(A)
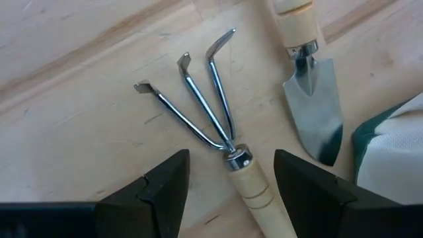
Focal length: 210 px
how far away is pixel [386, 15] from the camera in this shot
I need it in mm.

140mm

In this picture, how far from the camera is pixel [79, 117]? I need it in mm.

91mm

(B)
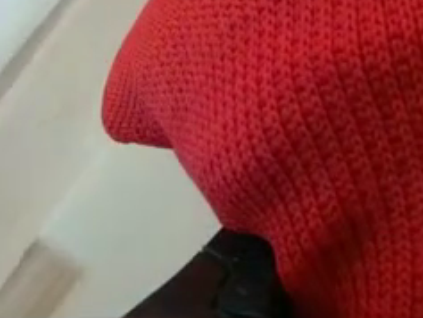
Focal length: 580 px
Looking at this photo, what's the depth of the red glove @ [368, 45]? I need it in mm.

64mm

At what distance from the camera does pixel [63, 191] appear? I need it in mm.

242mm

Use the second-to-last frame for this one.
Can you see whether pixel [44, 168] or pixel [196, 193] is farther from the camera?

pixel [196, 193]

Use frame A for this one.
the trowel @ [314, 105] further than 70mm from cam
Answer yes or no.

yes

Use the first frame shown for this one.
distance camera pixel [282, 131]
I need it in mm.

125mm

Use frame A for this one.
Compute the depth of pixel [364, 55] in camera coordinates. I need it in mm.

138mm

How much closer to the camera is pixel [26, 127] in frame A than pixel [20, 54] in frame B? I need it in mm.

165mm

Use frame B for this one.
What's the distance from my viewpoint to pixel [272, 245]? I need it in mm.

76mm

